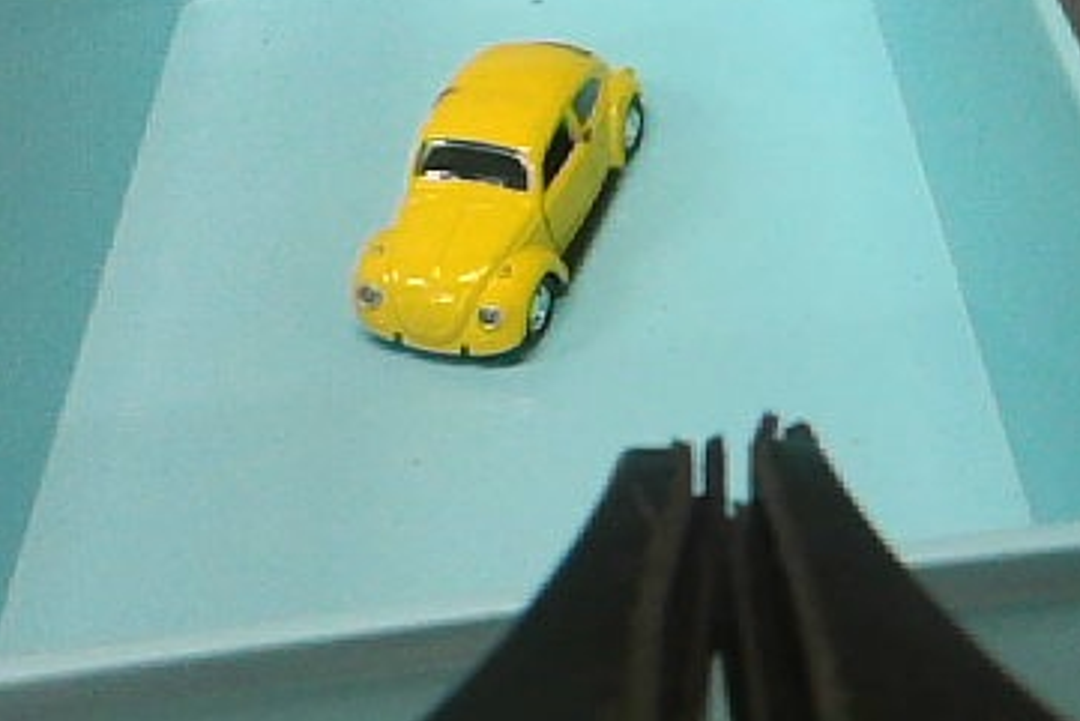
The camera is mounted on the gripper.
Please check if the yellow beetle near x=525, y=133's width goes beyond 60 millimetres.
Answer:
no
